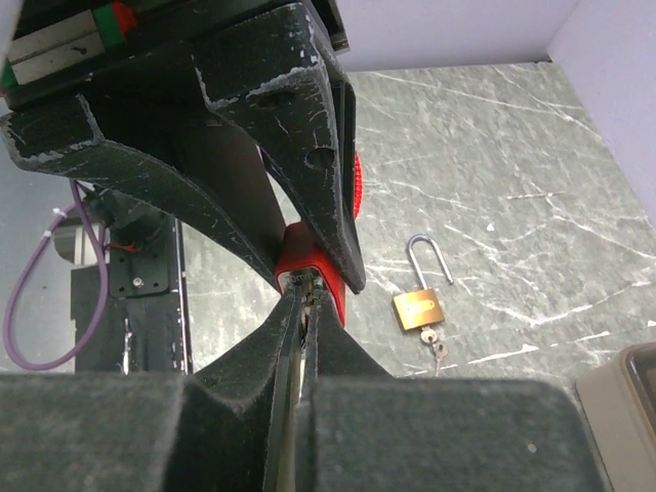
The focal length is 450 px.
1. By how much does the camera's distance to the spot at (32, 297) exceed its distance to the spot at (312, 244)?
37.0 cm
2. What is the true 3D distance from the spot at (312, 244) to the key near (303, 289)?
1.8 cm
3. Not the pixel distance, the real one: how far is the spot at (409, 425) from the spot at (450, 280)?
59.9 cm
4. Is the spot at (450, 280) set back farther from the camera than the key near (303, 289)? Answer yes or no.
yes
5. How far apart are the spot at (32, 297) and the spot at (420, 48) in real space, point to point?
70.9 cm
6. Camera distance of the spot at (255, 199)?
15.4 cm
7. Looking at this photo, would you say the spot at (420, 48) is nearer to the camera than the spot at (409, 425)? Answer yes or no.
no
